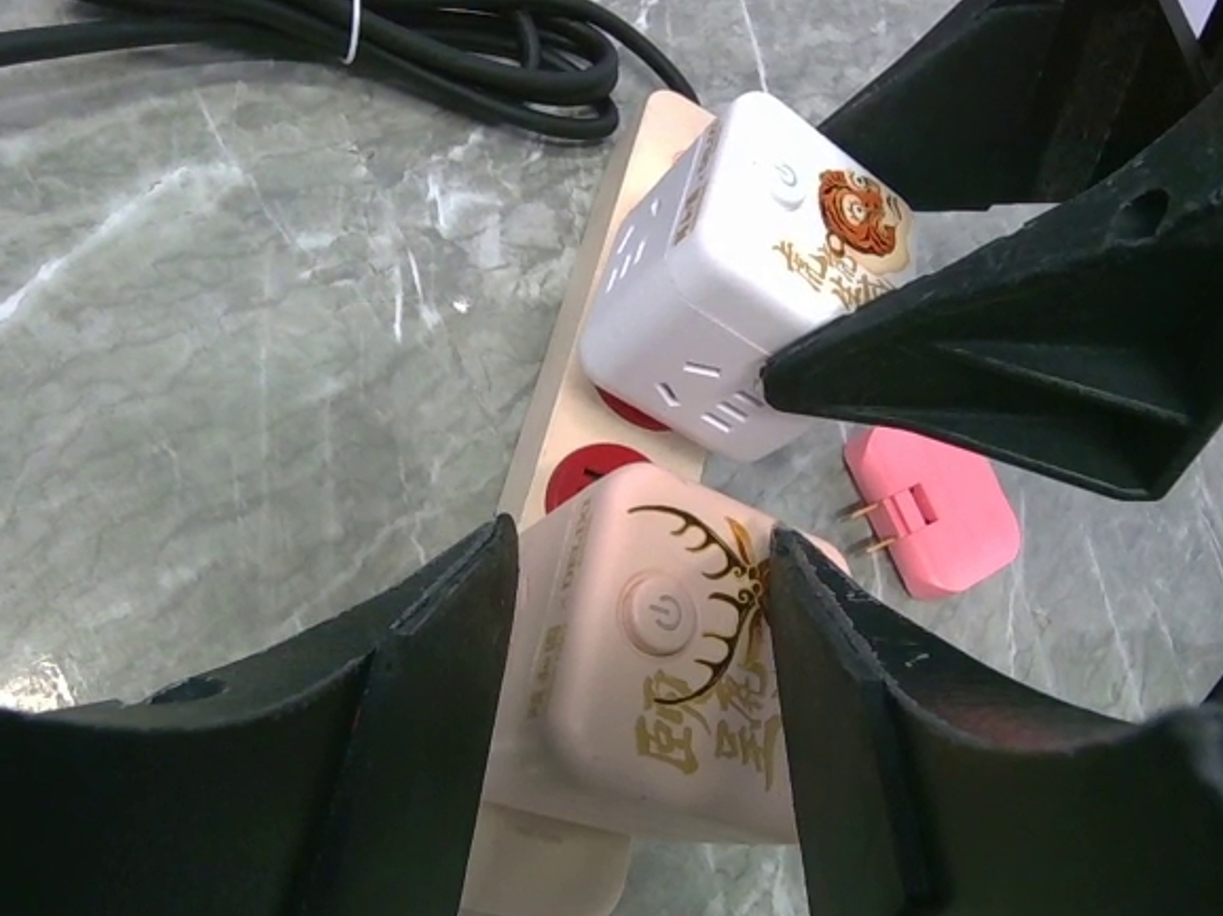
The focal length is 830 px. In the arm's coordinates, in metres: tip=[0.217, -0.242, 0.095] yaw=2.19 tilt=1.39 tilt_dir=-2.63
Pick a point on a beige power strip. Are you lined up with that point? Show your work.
Beige power strip: at (538, 868)
Spot straight below the gripper: (641, 543)
Offset right in the picture ≈ 0.008 m, after correcting for the viewing angle (in raw pixels, the point is left of the landing spot)
Offset up in the picture ≈ -0.052 m
Picture right, in the arm's axes = (cos(yaw), sin(yaw)) = (cos(2.19), sin(2.19)) = (-0.580, 0.814)
Picture up, in the arm's axes = (-sin(yaw), cos(yaw)) = (-0.814, -0.580)
Move = offset right × picture right + offset up × picture up = 0.008 × (-0.580, 0.814) + (-0.052) × (-0.814, -0.580) = (0.038, 0.037) m
New position = tip + move = (0.217, -0.242) + (0.038, 0.037) = (0.255, -0.205) m
Distance to move = √(0.038² + 0.037²) = 0.053 m
Lined up (within 0.02 m)? 0.053 ≥ 0.02, so no
